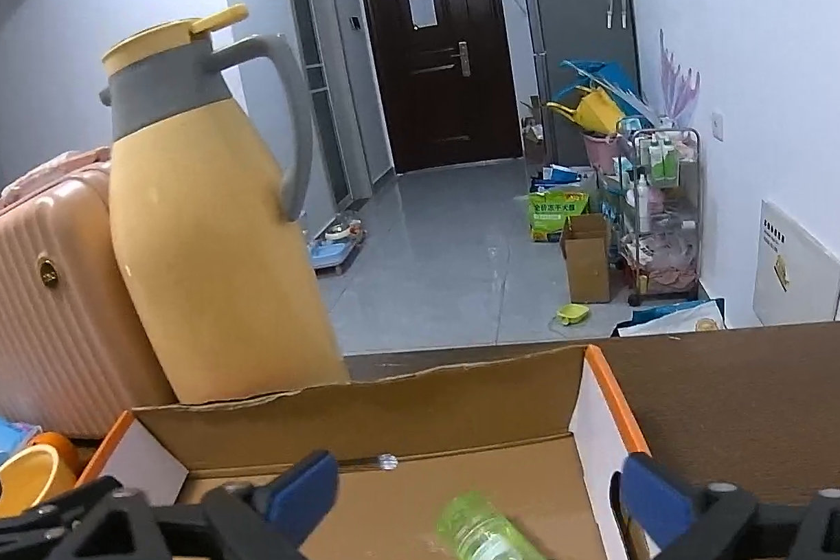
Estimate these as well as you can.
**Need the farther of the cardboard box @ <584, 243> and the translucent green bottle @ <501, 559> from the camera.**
cardboard box

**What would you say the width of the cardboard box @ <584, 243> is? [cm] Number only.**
17.2

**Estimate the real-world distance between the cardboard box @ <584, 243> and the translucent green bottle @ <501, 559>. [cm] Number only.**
183.5

